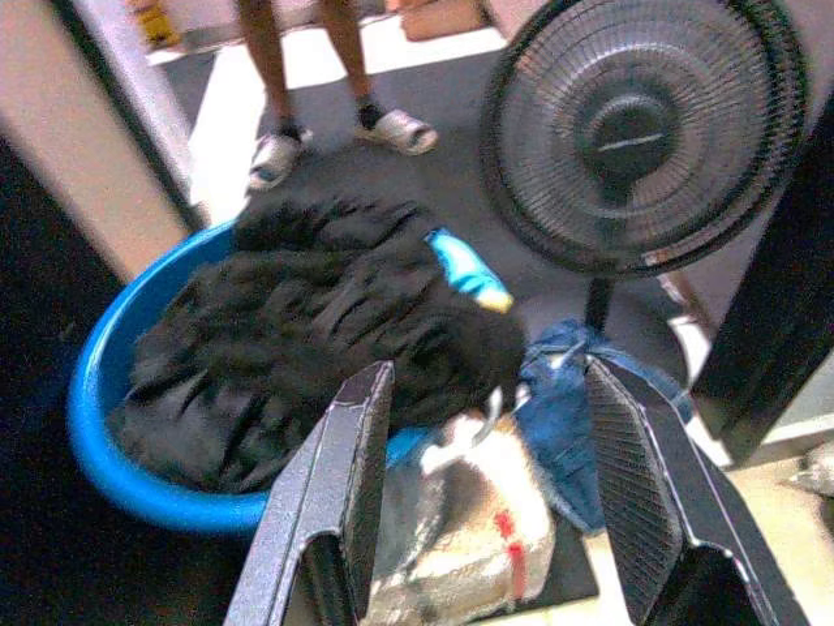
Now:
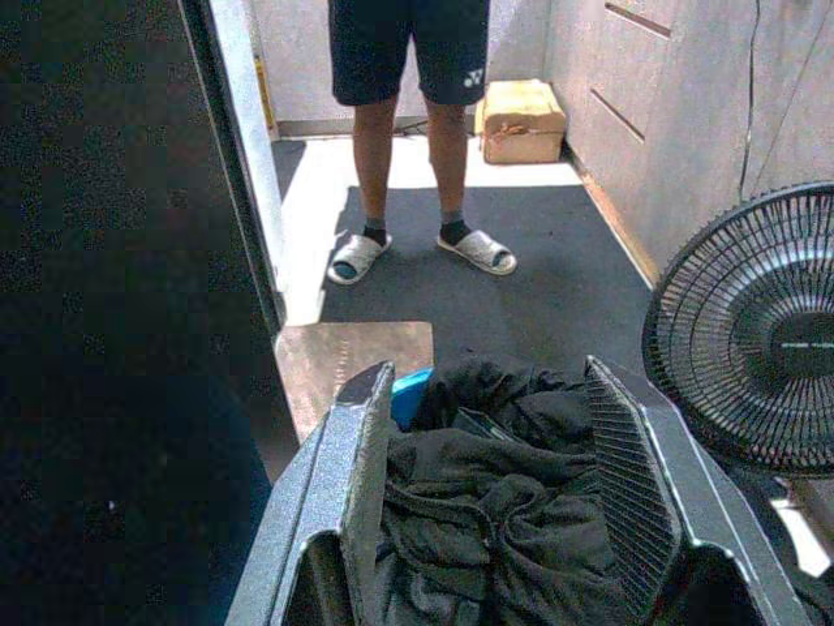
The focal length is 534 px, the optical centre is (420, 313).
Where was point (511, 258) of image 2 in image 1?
[430, 135]
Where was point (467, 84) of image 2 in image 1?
out of view
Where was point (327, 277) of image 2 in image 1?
[251, 182]
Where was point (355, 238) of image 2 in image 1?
[273, 139]
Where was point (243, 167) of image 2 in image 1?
[118, 72]
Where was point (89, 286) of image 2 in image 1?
out of view
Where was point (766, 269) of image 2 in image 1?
[581, 76]
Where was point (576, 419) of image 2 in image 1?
[374, 239]
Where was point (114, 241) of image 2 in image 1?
out of view
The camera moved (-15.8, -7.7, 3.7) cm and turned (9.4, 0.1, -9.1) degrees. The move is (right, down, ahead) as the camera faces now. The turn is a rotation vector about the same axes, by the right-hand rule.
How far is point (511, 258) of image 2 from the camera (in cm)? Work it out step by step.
Match in image 1: (430, 135)
Lens distortion: small
Without the rotation = (430, 135) rotated by (-9.4, -0.1, 9.1) degrees = (449, 231)
Disparity in x = 449 - 511 = -62 px
Pixels from centre = 449 - 420 = 29 px
Depth = (focal length × move right - pixels from centre × move ahead) / disparity = (534 × (-15.8) - 29 × 3.7) / (-62) = (-8437.2 - 107.3) / (-62) = -8544.5 / (-62) = 137.8 cm
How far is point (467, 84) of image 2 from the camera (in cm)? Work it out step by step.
Match in image 1: out of view, so can't triangulate
Depth ≈ 113.0 cm
